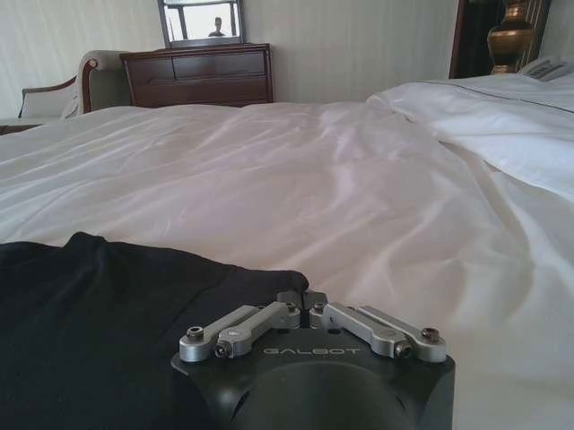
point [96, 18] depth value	3.00 m
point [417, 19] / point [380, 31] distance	0.31 m
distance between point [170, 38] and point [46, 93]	1.26 m
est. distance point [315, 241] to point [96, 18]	3.57 m
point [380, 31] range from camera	2.99 m
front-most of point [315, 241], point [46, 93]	point [315, 241]
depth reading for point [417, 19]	2.94 m
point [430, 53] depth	3.04 m
